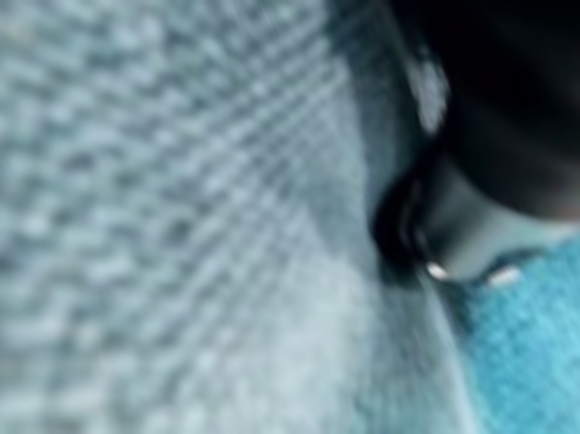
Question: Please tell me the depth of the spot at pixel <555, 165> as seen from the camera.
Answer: 71 mm

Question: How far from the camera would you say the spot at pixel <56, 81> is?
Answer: 52 mm

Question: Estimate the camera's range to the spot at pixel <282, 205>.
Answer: 71 mm

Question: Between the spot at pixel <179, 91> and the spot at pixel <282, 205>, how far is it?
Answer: 18 mm

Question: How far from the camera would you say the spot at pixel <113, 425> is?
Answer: 53 mm

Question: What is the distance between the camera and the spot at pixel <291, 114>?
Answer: 71 mm

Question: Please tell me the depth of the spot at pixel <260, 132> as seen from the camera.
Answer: 67 mm

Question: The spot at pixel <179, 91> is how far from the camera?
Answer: 60 mm

